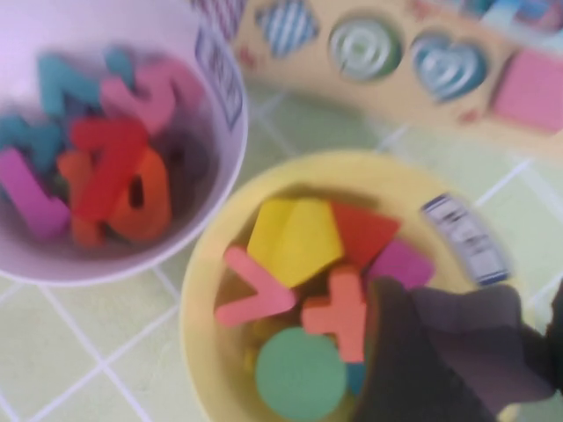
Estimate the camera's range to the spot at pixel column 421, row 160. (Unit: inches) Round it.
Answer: Approximately 10 in.
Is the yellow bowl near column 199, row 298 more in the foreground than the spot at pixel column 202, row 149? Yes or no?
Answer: Yes.
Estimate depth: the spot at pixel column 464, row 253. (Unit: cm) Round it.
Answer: Approximately 22 cm.
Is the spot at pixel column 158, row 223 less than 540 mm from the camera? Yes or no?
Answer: Yes.
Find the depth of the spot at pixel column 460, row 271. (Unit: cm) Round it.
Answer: Approximately 22 cm.
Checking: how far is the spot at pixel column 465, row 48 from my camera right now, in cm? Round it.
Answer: Approximately 27 cm.
